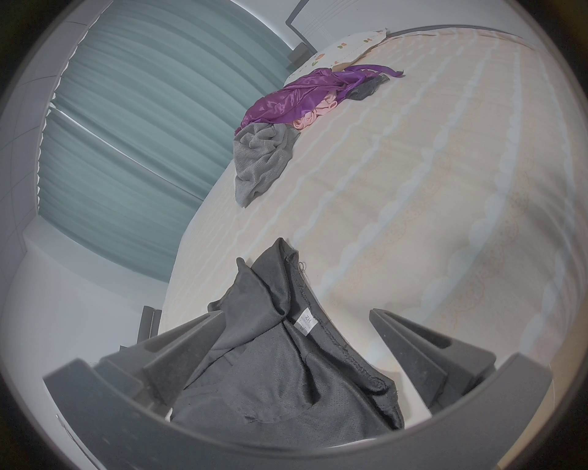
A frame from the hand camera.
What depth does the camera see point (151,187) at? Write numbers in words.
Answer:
One hundred twenty-six centimetres.
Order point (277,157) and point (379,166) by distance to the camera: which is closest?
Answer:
Point (379,166).
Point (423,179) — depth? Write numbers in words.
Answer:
Twelve centimetres.
